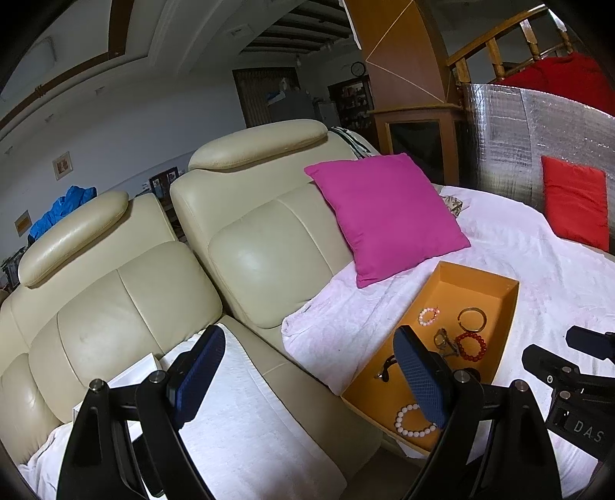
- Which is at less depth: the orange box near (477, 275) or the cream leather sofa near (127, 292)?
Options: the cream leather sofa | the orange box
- the orange box
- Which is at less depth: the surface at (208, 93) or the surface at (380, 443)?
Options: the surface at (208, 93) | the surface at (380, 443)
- the surface at (380, 443)
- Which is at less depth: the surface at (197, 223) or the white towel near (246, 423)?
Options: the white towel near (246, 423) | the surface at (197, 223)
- the white towel near (246, 423)
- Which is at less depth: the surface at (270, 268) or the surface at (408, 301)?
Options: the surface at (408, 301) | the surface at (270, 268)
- the surface at (408, 301)
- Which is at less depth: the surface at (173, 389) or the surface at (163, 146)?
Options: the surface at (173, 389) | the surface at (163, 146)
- the surface at (173, 389)
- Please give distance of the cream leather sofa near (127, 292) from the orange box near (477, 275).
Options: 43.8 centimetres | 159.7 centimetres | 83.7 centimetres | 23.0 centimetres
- 83.7 centimetres
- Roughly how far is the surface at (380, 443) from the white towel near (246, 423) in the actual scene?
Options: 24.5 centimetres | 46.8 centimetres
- 24.5 centimetres
